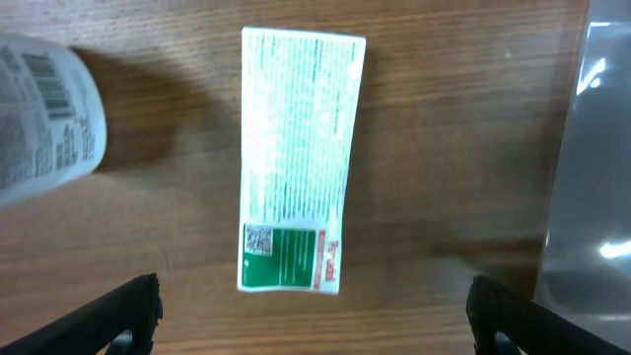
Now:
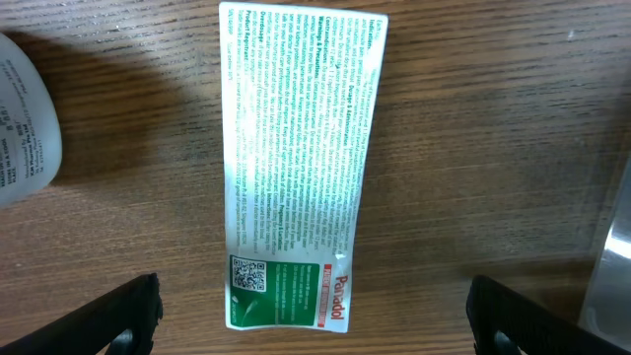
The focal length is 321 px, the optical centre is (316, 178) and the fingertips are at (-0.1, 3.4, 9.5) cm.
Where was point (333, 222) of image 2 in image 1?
[326, 196]
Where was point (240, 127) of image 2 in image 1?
[255, 119]
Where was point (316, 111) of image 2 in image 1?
[313, 110]
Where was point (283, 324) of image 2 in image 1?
[285, 286]
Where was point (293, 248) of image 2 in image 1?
[294, 218]
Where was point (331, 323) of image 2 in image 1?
[325, 285]
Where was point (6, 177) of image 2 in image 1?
[71, 159]
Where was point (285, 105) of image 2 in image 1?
[289, 105]
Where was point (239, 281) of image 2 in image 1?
[250, 246]
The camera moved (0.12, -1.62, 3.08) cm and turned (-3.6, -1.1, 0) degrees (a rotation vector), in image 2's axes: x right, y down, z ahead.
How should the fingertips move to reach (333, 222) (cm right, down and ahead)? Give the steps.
Match in image 1: (326, 196)
Lens distortion: small
Without the rotation = (326, 196) rotated by (3.6, 1.1, 0) degrees = (332, 176)
Disparity in y = 176 - 222 = -46 px
Pixels from centre = 176 - 178 = -2 px
Depth = (focal length × move down - pixels from centre × move ahead) / disparity = (321 × (-1.62) - (-2) × 3.08) / (-46) = (-520.02 - (-6.16)) / (-46) = -513.86 / (-46) = 11.2 cm
Right of the camera = (x - centre x) × depth / focal length = (333 - 316) × 11.2 / 321 = 0.6 cm
Down from the camera = (y - centre y) × depth / focal length = (222 - 178) × 11.2 / 321 = 1.5 cm
From the fingertips = (right, down, depth) - fingertips = (0.6, 1.5, 11.2) - (-0.1, 3.4, 9.5) = (0.7, -1.9, 1.7) cm
Between the fingers? no
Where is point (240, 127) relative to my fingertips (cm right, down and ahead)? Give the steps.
Match in image 1: (255, 119)
Lens distortion: small
Without the rotation = (255, 119) rotated by (3.6, 1.1, 0) degrees = (261, 98)
Disparity in y = 98 - 127 = -29 px
Pixels from centre = 98 - 178 = -80 px
Depth = (focal length × move down - pixels from centre × move ahead) / disparity = (321 × (-1.62) - (-80) × 3.08) / (-29) = (-520.02 - (-246.4)) / (-29) = -273.62 / (-29) = 9.4 cm
Right of the camera = (x - centre x) × depth / focal length = (240 - 316) × 9.4 / 321 = -2.2 cm
Down from the camera = (y - centre y) × depth / focal length = (127 - 178) × 9.4 / 321 = -1.5 cm
From the fingertips = (right, down, depth) - fingertips = (-2.2, -1.5, 9.4) - (-0.1, 3.4, 9.5) = (-2.1, -4.9, -0.1) cm
Between the fingers? no
